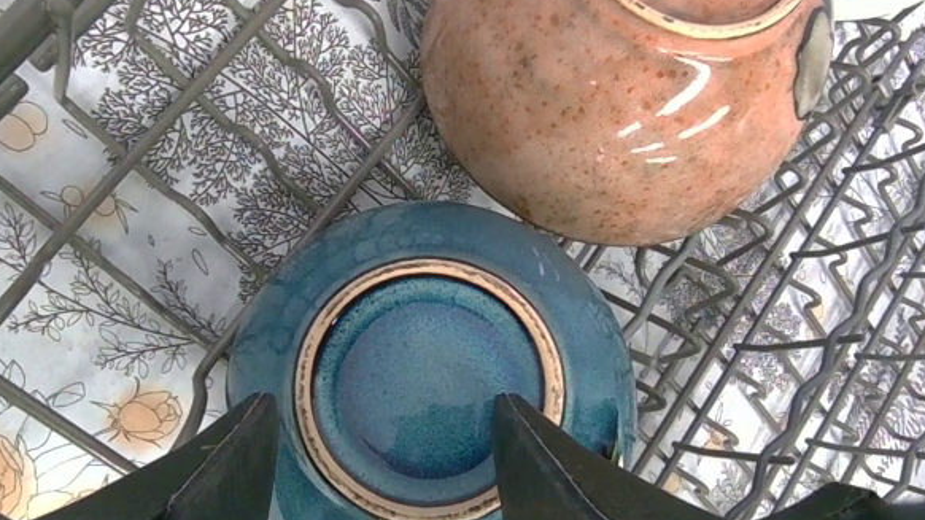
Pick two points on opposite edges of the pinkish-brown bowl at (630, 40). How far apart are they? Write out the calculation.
Real size ≈ 11.5 cm
Edges: (425, 85), (824, 85)
Size in the image = 824 − 425 = 399 px
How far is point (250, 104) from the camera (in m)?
0.22
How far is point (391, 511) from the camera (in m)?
0.15
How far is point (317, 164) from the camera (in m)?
0.23
